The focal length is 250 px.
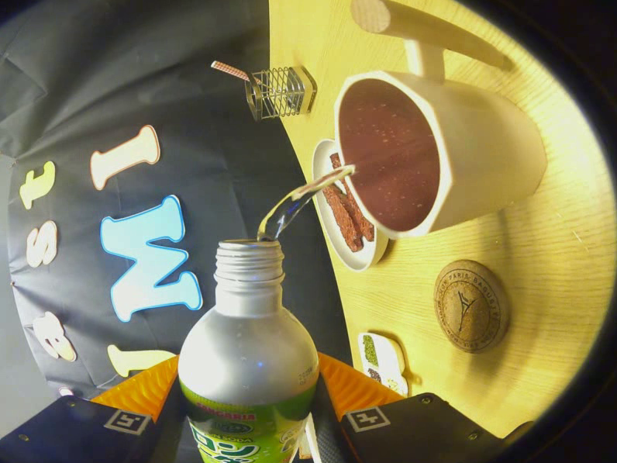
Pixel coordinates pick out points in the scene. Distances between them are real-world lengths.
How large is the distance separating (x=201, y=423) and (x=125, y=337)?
2.232ft

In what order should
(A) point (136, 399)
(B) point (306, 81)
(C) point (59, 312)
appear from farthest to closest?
(C) point (59, 312), (B) point (306, 81), (A) point (136, 399)

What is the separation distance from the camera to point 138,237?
1.874 feet

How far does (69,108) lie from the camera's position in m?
0.490

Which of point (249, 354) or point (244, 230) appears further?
point (244, 230)

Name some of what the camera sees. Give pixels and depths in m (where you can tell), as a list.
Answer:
- bottle (248,374): 0.077 m
- wooden bench (552,273)
- cup (436,153)

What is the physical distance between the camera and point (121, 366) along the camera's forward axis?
494 mm

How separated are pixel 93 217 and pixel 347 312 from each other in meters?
0.764

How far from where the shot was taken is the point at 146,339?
52.6 centimetres

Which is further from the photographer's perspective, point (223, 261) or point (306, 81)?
point (306, 81)

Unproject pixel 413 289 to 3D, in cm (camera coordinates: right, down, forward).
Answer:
(11.4, 6.6, 24.8)

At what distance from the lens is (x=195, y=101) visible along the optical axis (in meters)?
0.664

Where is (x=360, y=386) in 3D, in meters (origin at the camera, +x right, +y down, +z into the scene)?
(0.028, 0.077, 0.093)

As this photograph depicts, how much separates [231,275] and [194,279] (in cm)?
55.6

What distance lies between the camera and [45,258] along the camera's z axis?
51.4 centimetres

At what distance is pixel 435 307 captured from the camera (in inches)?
8.20

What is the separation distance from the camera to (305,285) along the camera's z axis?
60.5 cm

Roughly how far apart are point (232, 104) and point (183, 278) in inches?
24.06
